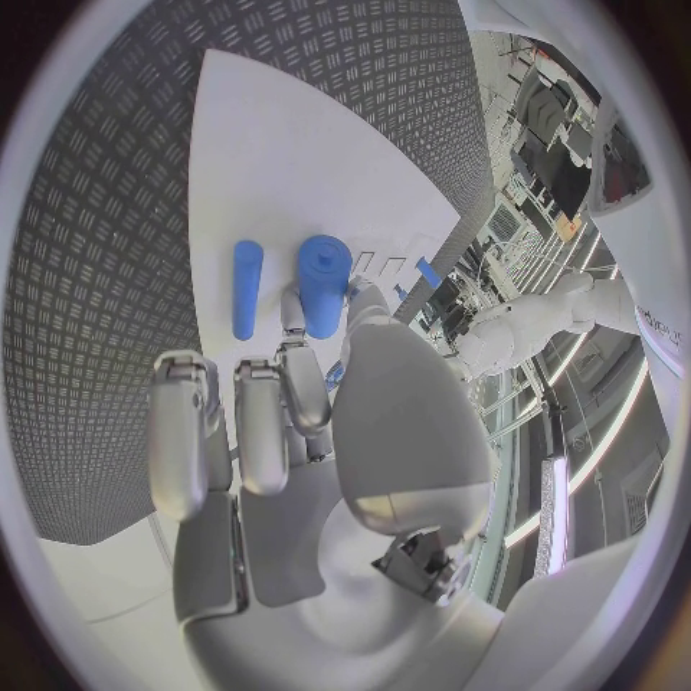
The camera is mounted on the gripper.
- camera depth of the spot at pixel x=271, y=166: 0.069 m
- pixel of the thinner blue cylinder: x=246, y=288
